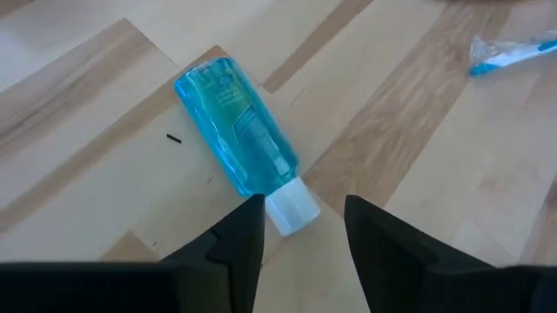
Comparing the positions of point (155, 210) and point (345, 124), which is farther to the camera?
point (345, 124)

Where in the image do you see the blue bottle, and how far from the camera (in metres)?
(237,126), 0.129 metres

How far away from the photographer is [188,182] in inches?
5.39

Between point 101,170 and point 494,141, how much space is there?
23.8cm

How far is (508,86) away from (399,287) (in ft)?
0.718

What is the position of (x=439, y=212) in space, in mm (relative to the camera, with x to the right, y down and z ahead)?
(95, 33, 165)

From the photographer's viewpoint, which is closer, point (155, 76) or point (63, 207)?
point (63, 207)

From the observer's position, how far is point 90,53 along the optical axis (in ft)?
0.467

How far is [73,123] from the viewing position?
13.2 cm

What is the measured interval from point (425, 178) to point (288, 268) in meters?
0.099

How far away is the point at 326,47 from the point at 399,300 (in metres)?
0.153

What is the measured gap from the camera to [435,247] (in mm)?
64

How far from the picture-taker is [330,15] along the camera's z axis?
0.610 ft

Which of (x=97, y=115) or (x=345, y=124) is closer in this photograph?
(x=97, y=115)

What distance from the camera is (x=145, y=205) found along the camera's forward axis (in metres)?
0.130

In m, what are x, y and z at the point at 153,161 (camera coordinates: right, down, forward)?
(-0.060, 0.002, 0.136)

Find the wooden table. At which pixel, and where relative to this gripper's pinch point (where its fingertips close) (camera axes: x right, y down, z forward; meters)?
(452, 174), offset (0.099, -0.008, 0.066)

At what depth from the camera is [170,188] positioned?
13.4cm

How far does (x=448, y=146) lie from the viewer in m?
0.180
